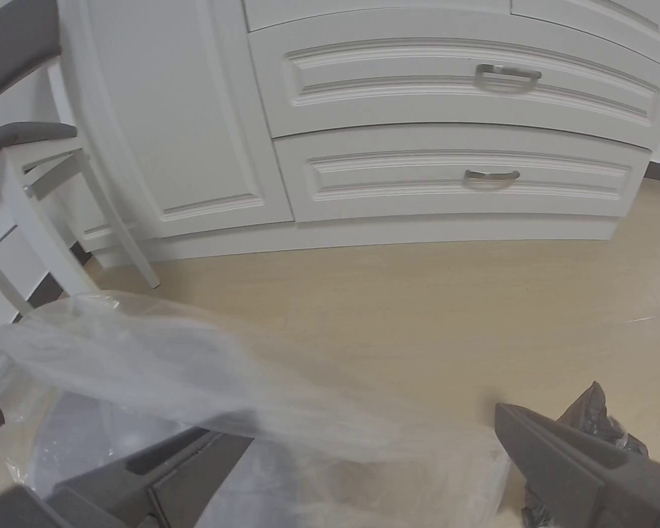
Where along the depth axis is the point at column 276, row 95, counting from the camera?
392 mm
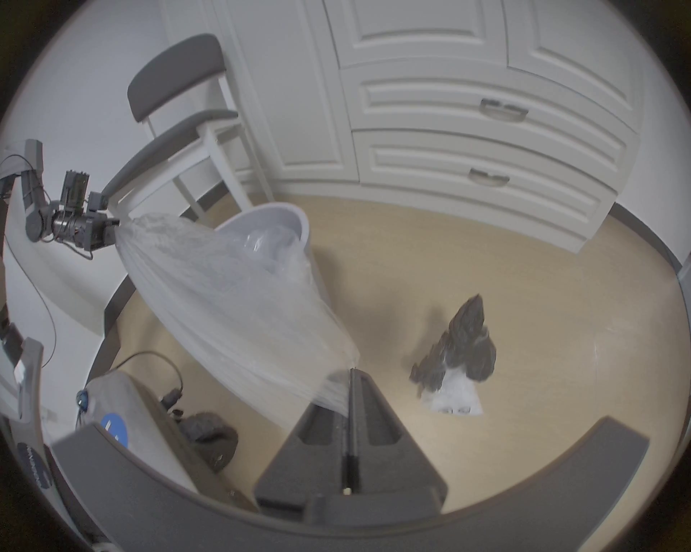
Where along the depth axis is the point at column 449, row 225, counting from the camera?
523 mm
